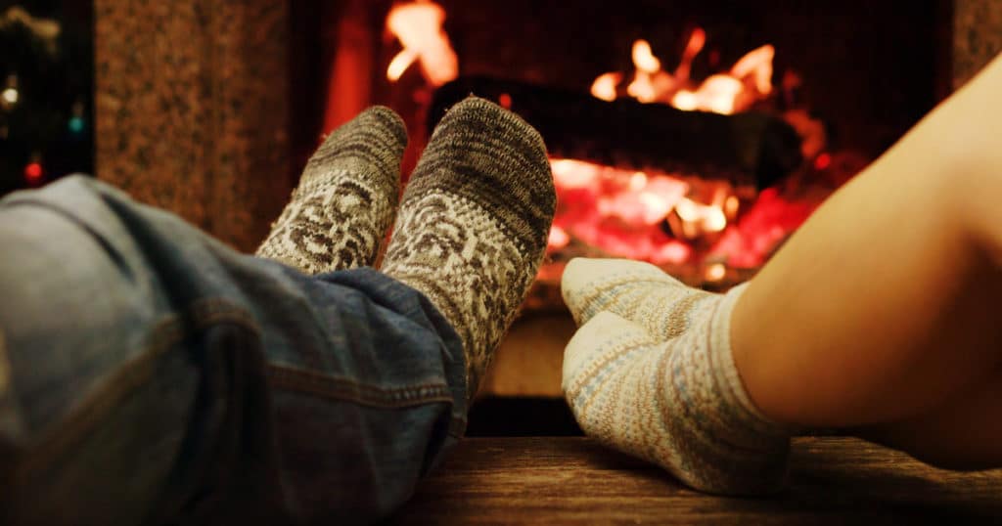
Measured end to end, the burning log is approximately 50 centimetres.
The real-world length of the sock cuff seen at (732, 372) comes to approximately 8 centimetres.
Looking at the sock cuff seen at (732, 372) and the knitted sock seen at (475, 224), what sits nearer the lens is the sock cuff.
